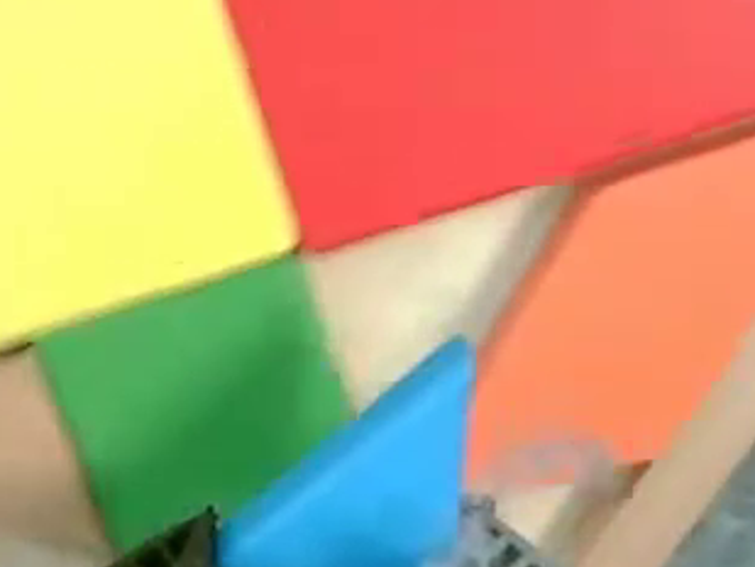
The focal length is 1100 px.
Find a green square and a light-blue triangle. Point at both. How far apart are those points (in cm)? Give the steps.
Green square: pixel (199, 392), depth ≈ 14.1 cm
Light-blue triangle: pixel (335, 541), depth ≈ 11.4 cm
Gap in the image plane ≈ 2.2 cm
Depth gap = 14.1 − 11.4 = 2.7 cm
Straight-line distance = √(gap in the image plane² + depth gap²) = √(2.2² + 2.7²) = 3.5 cm
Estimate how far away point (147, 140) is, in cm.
13.0
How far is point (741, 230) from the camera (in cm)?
12.6
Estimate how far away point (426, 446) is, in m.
0.110
